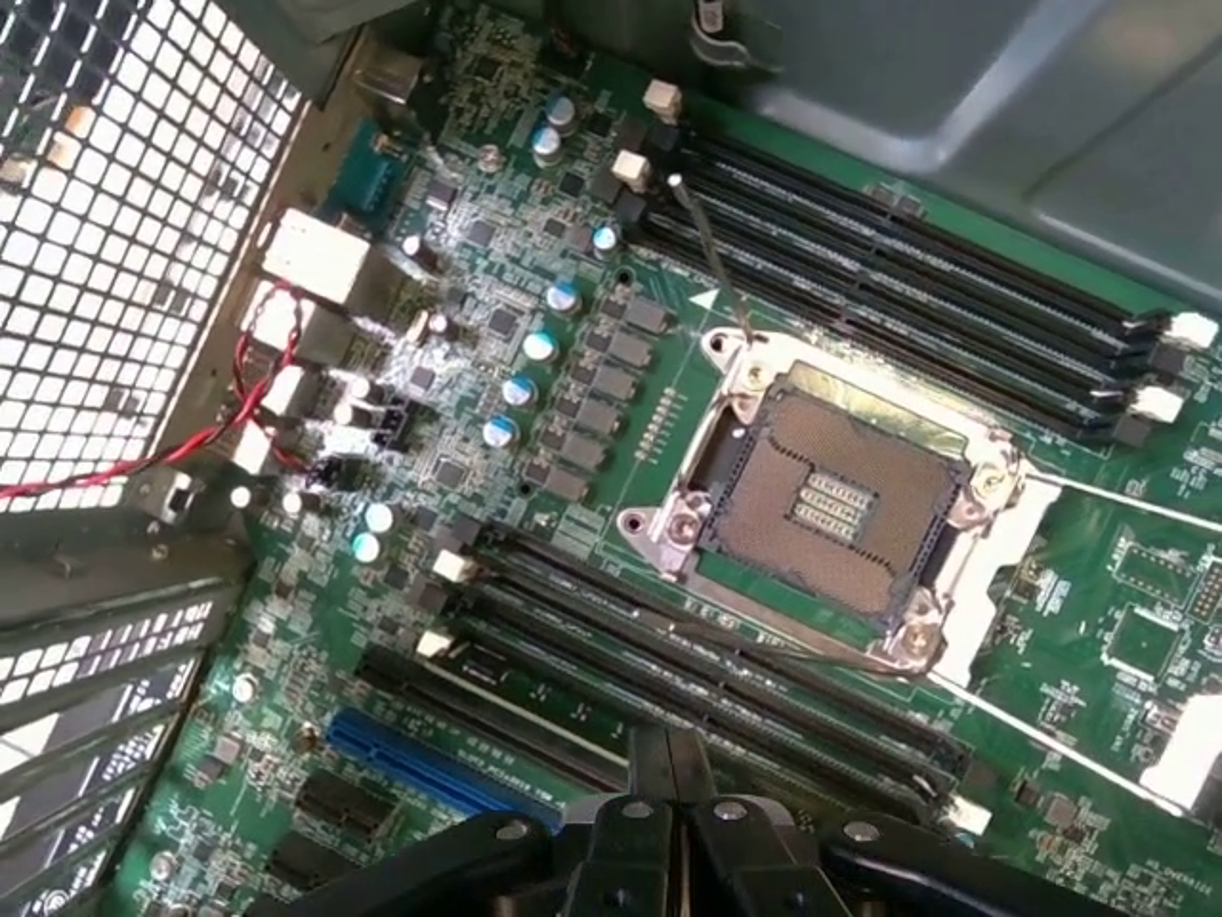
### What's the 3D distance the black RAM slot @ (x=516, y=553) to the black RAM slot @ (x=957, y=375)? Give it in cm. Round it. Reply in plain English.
The 3D distance between the black RAM slot @ (x=516, y=553) and the black RAM slot @ (x=957, y=375) comes to 13 centimetres.

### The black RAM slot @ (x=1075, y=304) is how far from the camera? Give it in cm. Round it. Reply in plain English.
From the viewpoint of this photo, the black RAM slot @ (x=1075, y=304) is 20 centimetres away.

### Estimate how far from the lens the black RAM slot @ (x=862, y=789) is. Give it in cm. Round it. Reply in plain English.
In camera coordinates, the black RAM slot @ (x=862, y=789) has a depth of 20 centimetres.

